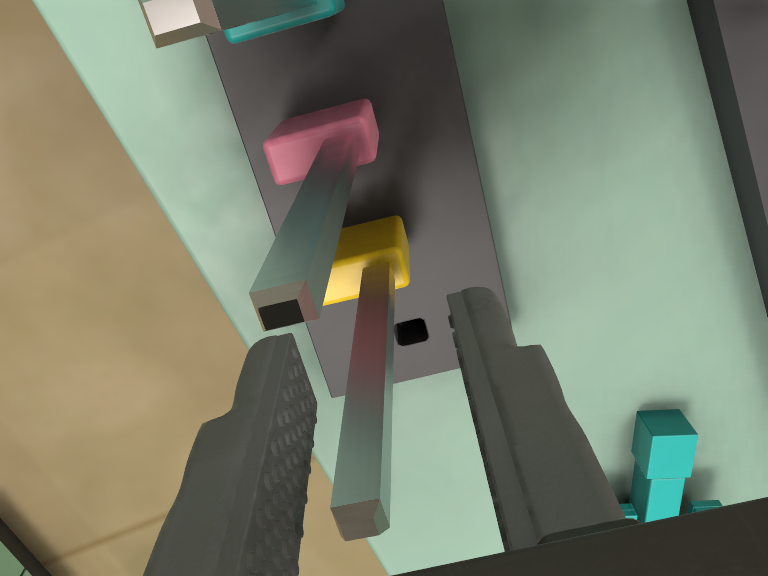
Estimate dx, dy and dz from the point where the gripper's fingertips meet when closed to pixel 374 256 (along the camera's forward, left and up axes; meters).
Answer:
(0.041, 0.002, 0.023)

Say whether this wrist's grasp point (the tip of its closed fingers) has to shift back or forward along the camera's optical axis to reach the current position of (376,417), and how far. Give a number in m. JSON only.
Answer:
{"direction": "back", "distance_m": 0.028}

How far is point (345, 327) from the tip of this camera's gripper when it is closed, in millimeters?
88

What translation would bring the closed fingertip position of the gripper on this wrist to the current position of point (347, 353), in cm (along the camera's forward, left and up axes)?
(9.1, 1.2, -0.9)

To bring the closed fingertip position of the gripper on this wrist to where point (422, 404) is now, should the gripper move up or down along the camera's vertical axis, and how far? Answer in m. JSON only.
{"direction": "down", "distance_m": 0.034}

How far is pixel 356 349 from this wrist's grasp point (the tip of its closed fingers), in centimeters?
0.5

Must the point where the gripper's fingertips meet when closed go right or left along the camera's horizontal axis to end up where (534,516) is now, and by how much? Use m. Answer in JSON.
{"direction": "right", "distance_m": 0.019}

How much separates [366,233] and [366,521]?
0.119m

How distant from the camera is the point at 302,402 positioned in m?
0.141

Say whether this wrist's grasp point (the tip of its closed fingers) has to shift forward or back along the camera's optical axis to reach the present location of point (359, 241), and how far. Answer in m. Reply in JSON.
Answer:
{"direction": "forward", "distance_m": 0.053}

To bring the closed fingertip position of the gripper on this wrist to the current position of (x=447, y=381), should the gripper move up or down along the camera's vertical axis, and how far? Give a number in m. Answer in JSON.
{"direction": "down", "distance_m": 0.024}

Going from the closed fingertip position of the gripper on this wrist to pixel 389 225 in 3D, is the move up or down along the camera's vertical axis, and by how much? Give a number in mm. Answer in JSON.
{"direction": "up", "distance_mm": 34}

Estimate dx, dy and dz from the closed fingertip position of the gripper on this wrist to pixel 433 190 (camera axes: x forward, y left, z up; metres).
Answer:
(0.067, -0.017, 0.046)

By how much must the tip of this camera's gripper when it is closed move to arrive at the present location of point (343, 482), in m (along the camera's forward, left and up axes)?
(-0.042, 0.006, -0.018)

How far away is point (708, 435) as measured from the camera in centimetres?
28.6

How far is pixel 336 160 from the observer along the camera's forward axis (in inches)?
5.96

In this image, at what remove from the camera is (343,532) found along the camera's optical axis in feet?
0.342

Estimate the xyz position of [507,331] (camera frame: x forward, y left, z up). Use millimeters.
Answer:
(127, -23, -8)
